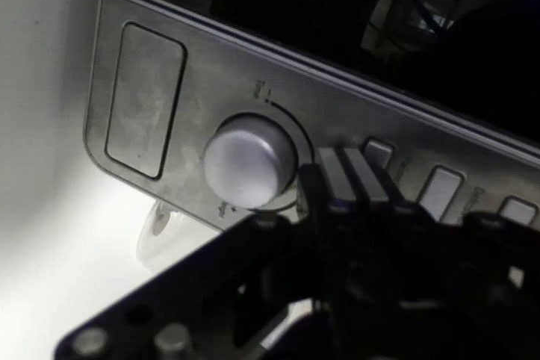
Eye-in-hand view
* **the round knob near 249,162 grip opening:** 0.03 m.
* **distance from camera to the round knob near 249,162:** 0.18 m.
